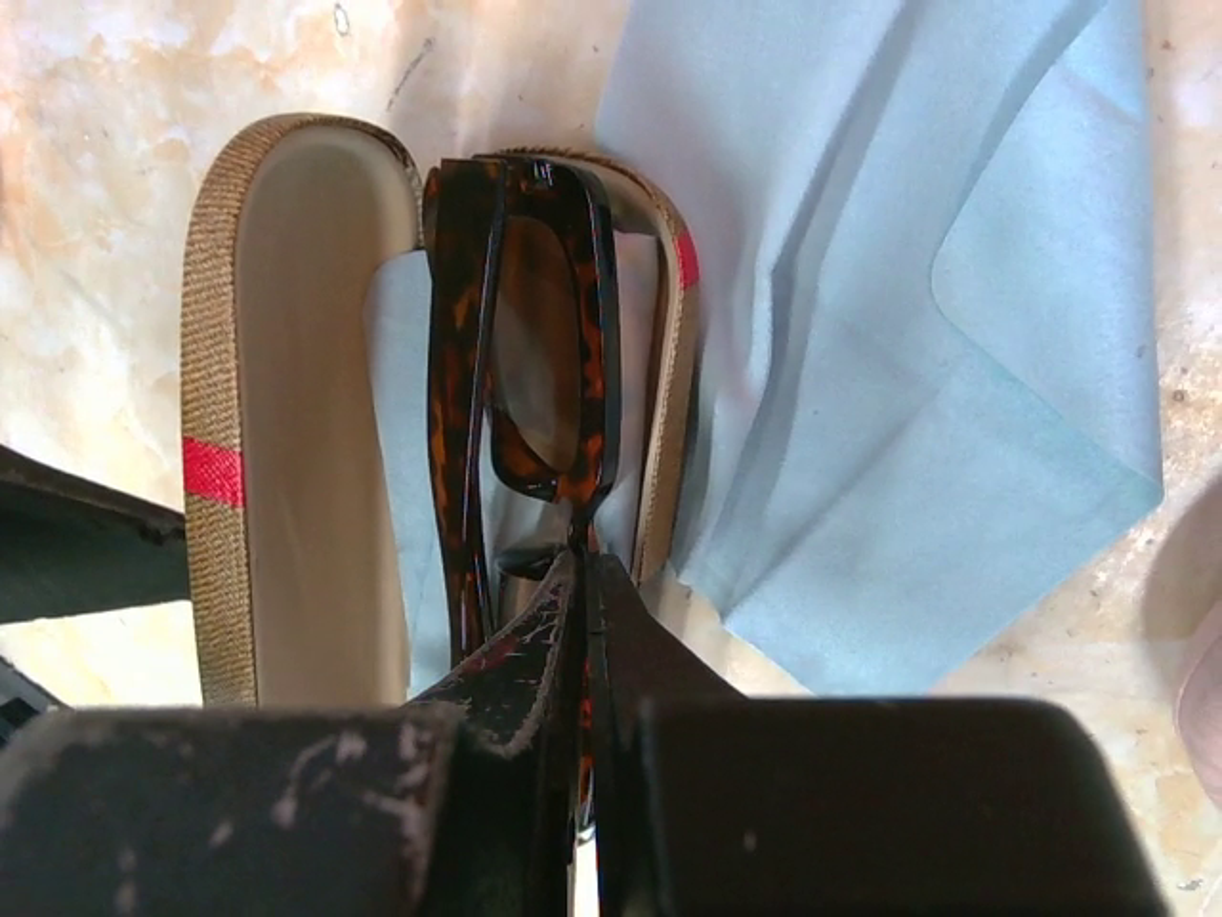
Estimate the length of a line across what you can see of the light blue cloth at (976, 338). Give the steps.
Actual size ≈ 7.5 cm
Opposite edges: (704, 349), (1152, 331)
Size in the image = √((1152 − 704)² + (349 − 331)²) = 448 px
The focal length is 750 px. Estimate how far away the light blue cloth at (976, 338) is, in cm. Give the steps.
Depth = focal length × actual size ÷ size in the image = 750 × 7.5 ÷ 448 = 12.6 cm
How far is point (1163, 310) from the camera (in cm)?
12.0
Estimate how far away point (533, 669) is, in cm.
8.8
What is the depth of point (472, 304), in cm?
13.2
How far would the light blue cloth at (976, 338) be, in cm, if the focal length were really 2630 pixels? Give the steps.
Depth = focal length × actual size ÷ size in the image = 2630 × 7.5 ÷ 448 = 44.0 cm
